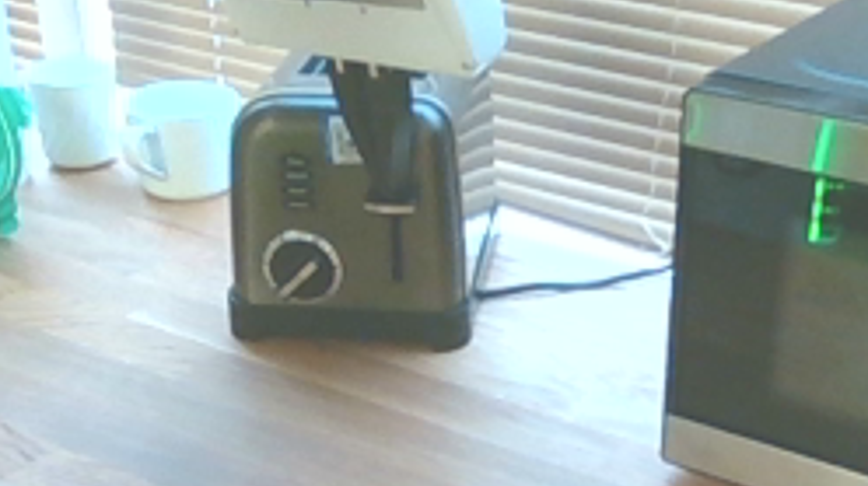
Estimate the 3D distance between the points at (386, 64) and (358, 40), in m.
0.02
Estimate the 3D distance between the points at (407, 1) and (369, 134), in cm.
11.2
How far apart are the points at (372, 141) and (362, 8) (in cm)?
9.6
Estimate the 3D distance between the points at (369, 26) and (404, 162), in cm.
10.0
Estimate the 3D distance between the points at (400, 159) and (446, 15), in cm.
13.1
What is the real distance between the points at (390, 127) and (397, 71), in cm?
3.9
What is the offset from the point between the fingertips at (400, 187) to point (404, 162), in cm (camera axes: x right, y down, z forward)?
0.4, -1.3, -2.1
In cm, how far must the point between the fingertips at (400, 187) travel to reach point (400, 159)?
2.9
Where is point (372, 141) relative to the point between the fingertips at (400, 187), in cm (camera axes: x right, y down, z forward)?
-1.5, -2.5, -2.7
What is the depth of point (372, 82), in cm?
85.1
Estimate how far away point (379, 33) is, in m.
0.81
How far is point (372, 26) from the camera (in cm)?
81.3
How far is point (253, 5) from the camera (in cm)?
86.4
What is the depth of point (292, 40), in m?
0.86
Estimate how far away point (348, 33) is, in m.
0.83
